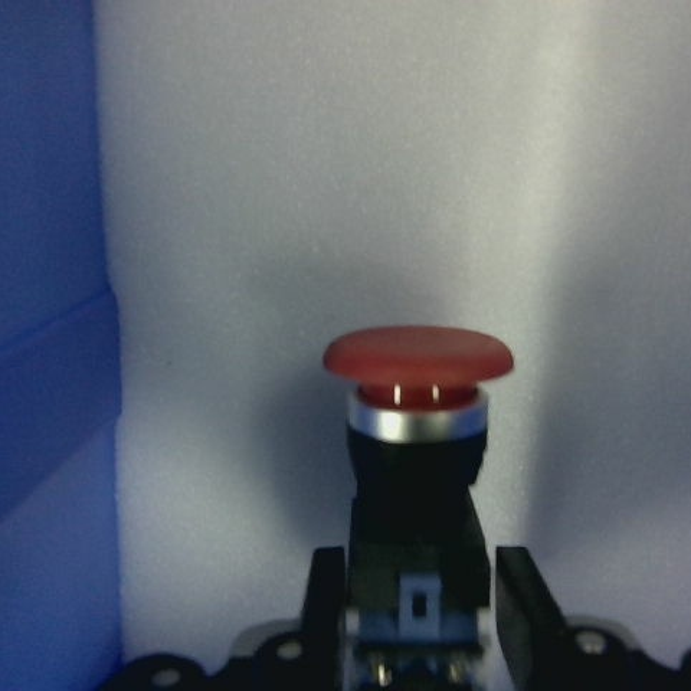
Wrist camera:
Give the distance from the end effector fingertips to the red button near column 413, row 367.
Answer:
5.8 cm
